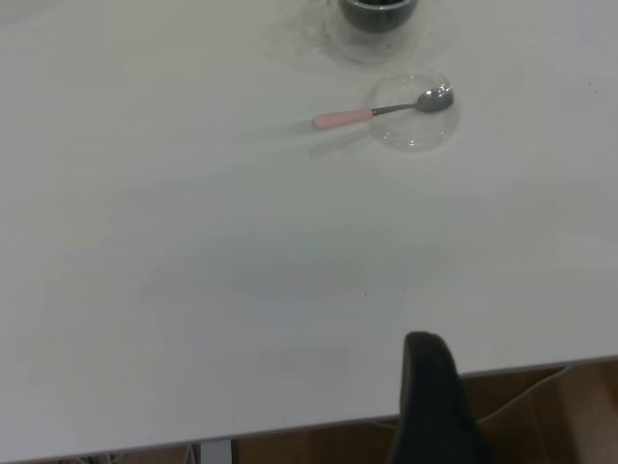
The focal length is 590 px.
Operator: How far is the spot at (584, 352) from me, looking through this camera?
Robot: ~45.8cm
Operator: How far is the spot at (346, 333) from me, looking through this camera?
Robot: ~46.9cm
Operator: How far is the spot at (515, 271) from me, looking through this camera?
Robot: ~48.8cm
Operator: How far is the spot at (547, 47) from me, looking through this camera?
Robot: ~58.8cm
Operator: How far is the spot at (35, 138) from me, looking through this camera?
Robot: ~55.8cm
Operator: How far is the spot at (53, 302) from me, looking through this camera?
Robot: ~48.7cm
